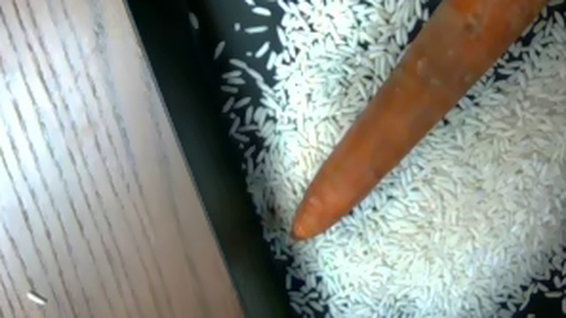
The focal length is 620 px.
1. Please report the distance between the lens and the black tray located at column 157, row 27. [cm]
The z-distance from the camera to the black tray located at column 157, row 27 is 20 centimetres.
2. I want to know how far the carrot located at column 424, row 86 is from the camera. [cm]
In camera coordinates, the carrot located at column 424, row 86 has a depth of 20 centimetres.
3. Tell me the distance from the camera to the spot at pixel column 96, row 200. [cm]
The scene depth at the spot at pixel column 96, row 200 is 23 centimetres.
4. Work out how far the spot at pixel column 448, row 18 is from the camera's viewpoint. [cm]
The distance between the lens and the spot at pixel column 448, row 18 is 19 centimetres.
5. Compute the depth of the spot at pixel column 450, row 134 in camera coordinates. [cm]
Measured from the camera, the spot at pixel column 450, row 134 is 22 centimetres away.
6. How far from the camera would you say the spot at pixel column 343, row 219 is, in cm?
Seen from the camera, the spot at pixel column 343, row 219 lies at a depth of 23 centimetres.
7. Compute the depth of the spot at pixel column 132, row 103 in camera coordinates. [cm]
From where the picture was taken, the spot at pixel column 132, row 103 is about 22 centimetres away.
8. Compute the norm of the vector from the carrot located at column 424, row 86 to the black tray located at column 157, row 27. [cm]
As the crow flies, the carrot located at column 424, row 86 to the black tray located at column 157, row 27 is 9 centimetres.
